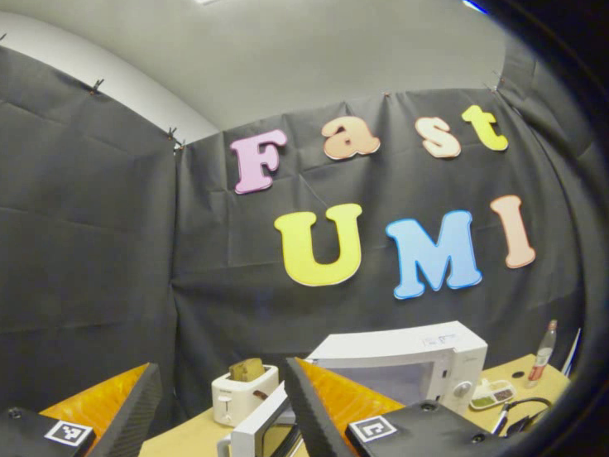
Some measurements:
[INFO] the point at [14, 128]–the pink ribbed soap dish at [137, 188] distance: No pink ribbed soap dish in this image.
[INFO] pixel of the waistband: Not in view.
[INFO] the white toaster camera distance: 55cm.
